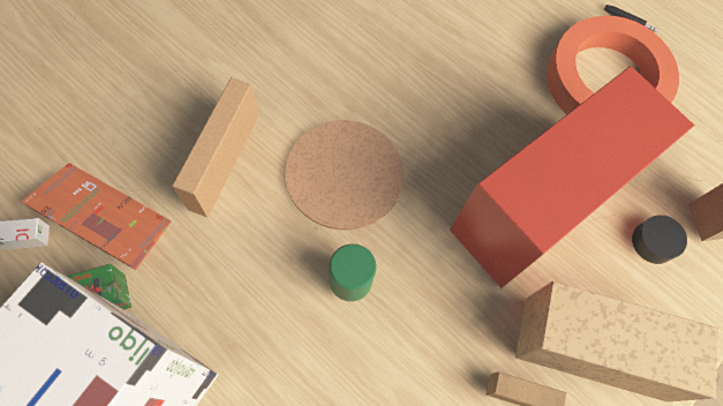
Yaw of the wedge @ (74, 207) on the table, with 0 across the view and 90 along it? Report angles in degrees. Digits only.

29

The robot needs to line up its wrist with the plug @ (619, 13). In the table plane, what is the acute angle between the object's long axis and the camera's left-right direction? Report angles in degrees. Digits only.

29

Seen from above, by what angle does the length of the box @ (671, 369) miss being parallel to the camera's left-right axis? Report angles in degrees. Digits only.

16

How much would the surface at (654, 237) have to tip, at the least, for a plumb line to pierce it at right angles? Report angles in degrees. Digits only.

0

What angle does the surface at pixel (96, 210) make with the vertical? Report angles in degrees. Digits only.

72

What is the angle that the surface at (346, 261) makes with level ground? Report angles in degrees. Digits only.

0

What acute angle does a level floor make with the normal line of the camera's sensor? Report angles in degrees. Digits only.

69

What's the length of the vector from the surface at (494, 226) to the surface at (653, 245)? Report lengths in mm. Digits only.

155

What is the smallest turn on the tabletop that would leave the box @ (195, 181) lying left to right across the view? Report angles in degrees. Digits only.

69

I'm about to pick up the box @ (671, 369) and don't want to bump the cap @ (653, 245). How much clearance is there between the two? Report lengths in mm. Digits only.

59

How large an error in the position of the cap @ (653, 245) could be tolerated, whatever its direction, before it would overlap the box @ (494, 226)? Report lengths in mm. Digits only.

33

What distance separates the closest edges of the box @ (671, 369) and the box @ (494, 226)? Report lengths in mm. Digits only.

18

